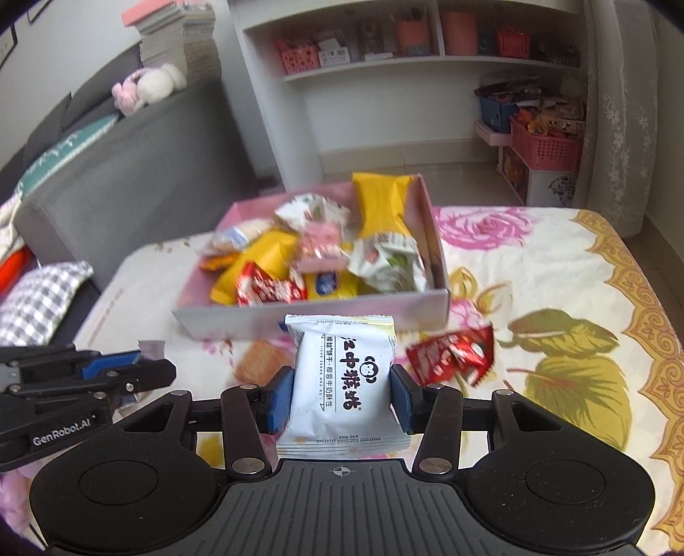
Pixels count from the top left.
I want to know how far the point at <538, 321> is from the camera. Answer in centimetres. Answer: 23.9 cm.
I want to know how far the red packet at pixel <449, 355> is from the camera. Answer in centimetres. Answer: 20.4 cm.
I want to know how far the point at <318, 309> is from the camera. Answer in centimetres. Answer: 24.6 cm.
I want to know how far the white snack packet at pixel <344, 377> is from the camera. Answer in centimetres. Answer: 13.2 cm.
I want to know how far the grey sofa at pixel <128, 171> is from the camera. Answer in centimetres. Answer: 54.5 cm.
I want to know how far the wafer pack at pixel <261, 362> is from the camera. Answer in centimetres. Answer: 24.8 cm.
